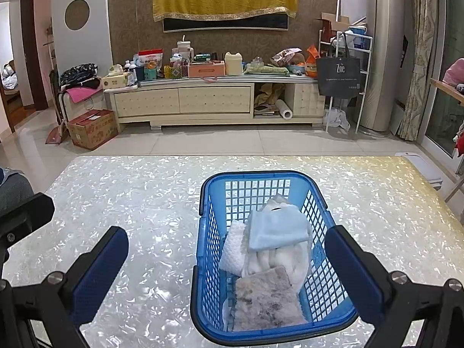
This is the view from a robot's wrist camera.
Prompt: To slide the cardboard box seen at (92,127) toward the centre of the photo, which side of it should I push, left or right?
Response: left

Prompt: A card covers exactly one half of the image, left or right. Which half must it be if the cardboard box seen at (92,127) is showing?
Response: right

